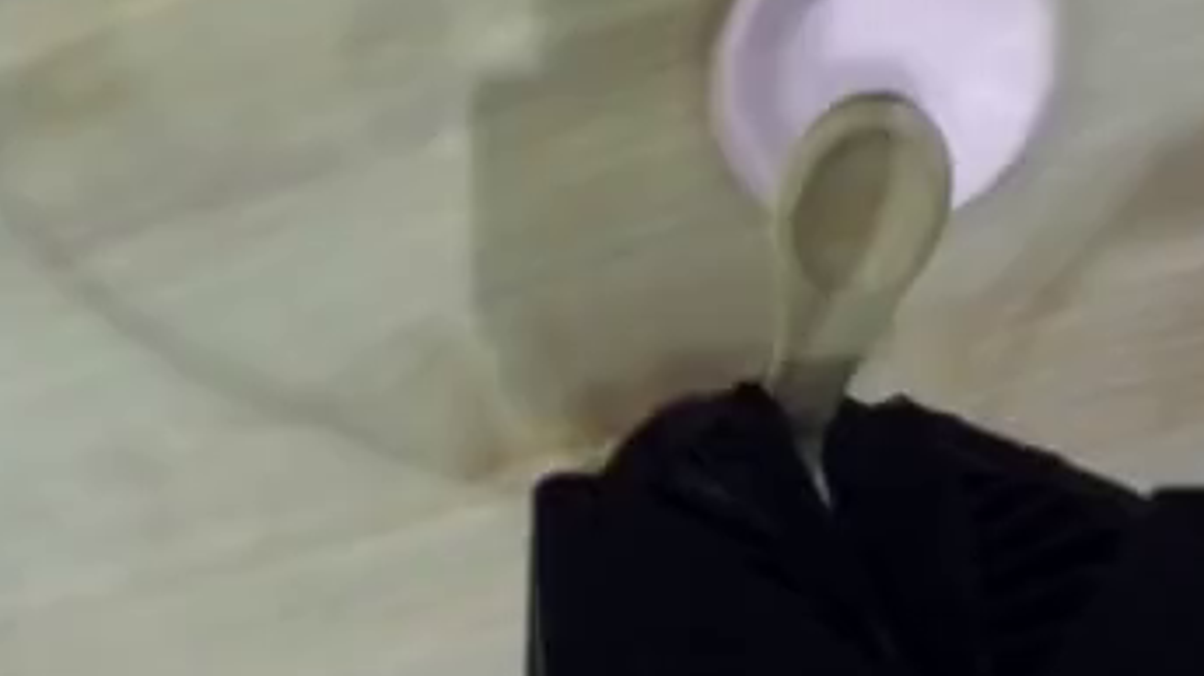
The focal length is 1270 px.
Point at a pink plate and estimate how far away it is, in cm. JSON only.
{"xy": [897, 1], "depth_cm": 30.4}
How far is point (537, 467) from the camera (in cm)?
34.9
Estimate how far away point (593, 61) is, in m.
0.312
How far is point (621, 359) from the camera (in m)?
0.339
